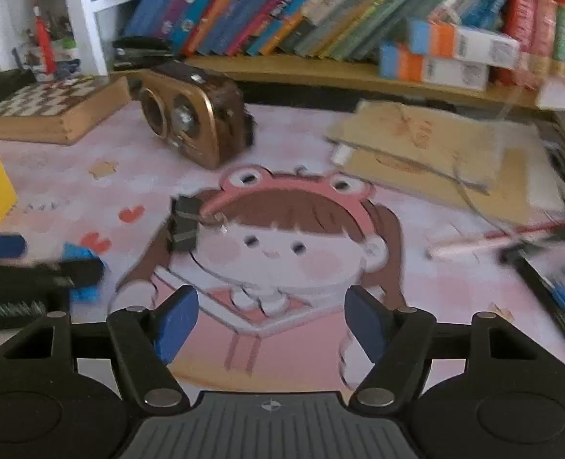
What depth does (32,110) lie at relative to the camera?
41.9 centimetres

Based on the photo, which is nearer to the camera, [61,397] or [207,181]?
[61,397]

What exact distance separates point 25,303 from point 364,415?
5.02 inches

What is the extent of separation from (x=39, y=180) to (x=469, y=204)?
46.1 centimetres

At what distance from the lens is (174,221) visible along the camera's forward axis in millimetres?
257

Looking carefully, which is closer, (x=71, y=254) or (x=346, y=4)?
(x=71, y=254)

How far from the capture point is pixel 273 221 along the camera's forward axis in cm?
29.4

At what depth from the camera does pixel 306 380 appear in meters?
0.194

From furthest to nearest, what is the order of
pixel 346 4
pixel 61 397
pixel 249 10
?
1. pixel 249 10
2. pixel 346 4
3. pixel 61 397

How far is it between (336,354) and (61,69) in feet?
2.283

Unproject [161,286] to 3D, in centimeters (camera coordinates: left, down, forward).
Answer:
(8.6, 4.1, 24.7)

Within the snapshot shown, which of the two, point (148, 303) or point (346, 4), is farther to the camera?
point (346, 4)

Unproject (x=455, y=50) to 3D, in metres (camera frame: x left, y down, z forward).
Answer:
(-0.214, -0.214, 0.367)

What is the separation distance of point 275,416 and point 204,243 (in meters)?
0.232

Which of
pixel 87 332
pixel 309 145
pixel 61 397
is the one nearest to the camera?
pixel 61 397

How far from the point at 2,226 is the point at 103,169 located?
0.135 metres

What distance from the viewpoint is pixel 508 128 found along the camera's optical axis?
36.9 centimetres

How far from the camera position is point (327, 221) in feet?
0.950

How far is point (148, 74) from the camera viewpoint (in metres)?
0.342

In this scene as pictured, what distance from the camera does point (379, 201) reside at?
306mm

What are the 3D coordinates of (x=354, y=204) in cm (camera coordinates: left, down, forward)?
(-6.2, -2.1, 30.4)

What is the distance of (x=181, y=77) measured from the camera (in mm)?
312

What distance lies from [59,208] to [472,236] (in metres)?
0.385
